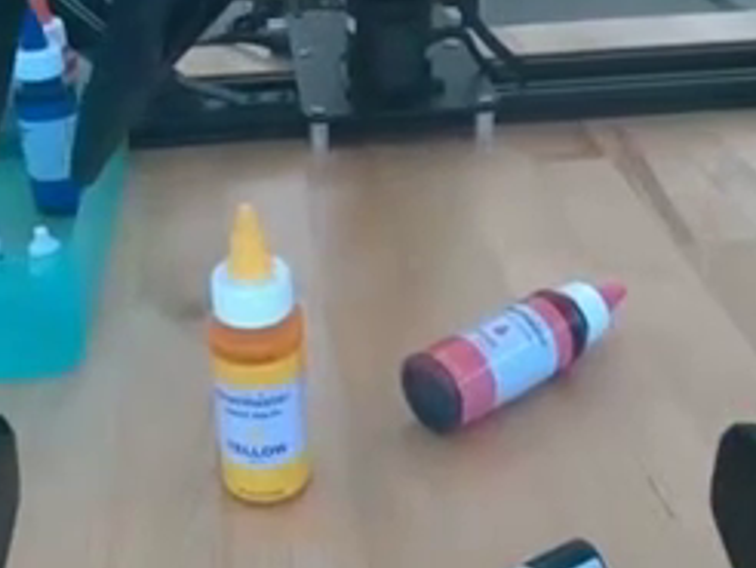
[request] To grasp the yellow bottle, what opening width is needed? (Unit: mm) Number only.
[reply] 33
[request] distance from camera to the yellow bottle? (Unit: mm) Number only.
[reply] 348
